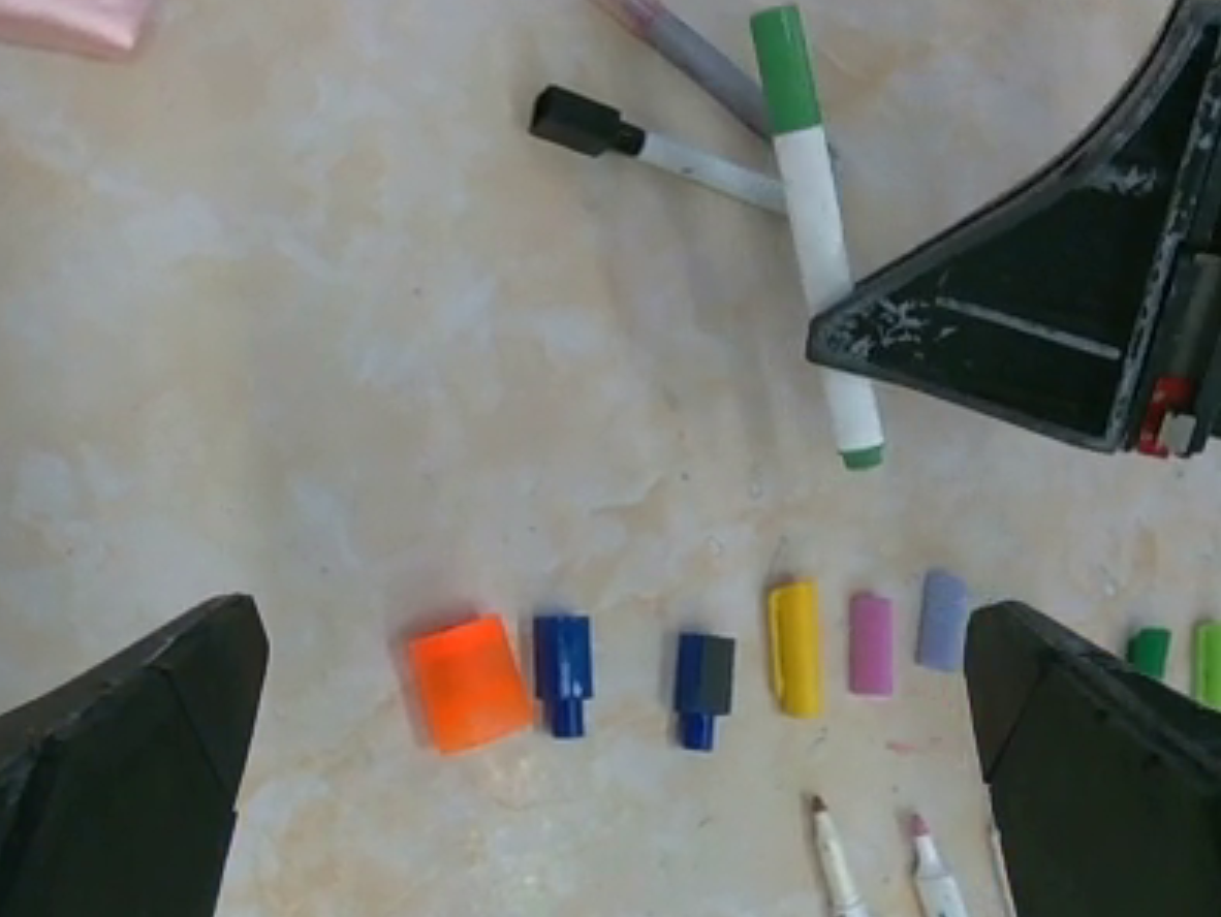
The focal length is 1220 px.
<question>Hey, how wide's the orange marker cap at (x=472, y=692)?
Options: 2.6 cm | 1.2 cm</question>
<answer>2.6 cm</answer>
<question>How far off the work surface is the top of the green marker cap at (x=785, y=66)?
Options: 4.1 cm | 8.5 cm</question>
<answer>8.5 cm</answer>
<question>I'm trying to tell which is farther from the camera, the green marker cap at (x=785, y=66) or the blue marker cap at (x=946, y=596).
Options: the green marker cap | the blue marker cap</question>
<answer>the blue marker cap</answer>
